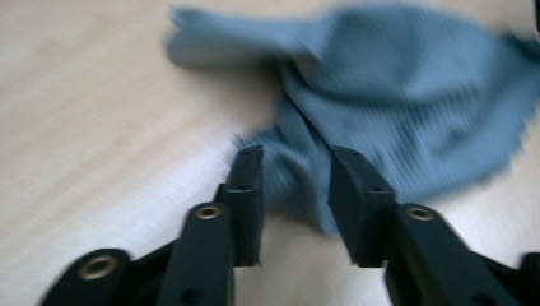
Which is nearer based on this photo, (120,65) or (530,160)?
(530,160)

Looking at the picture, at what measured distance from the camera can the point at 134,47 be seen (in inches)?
6.89

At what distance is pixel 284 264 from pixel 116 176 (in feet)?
0.305

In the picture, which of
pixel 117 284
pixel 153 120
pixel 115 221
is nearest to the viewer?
pixel 117 284

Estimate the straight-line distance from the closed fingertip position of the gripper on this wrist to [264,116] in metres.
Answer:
0.050

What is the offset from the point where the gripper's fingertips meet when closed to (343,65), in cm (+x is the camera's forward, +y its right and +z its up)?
(0.2, 2.1, 4.4)

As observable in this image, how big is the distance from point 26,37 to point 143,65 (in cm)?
8.4

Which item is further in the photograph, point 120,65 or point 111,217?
point 120,65

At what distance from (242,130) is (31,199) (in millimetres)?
108

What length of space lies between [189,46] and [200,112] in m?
0.041

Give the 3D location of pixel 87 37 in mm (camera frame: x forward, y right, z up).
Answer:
(179, -119, 76)

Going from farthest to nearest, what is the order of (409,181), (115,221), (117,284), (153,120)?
(153,120) > (115,221) > (409,181) > (117,284)

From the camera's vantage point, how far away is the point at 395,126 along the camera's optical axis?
119 millimetres

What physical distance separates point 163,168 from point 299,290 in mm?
86

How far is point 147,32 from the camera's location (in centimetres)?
18.1

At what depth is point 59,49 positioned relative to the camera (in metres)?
0.175

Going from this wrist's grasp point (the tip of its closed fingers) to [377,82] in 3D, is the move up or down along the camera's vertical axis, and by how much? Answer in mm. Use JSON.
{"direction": "up", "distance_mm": 37}

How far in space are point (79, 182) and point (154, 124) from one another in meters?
0.046

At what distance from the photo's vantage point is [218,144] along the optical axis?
0.146 meters

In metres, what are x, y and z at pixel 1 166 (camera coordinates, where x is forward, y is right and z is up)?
(0.140, -0.137, -0.007)

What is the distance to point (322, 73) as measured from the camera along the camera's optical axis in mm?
119

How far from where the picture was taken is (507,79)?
0.459 feet

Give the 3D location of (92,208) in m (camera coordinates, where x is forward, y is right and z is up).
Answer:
(0.131, -0.085, -0.026)

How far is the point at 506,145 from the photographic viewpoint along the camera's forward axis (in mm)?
130

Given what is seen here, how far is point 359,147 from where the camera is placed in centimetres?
11.5

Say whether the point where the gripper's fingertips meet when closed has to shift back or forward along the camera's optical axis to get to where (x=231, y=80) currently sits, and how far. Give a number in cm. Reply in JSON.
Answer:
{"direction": "forward", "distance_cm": 5.0}

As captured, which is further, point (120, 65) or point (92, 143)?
point (120, 65)
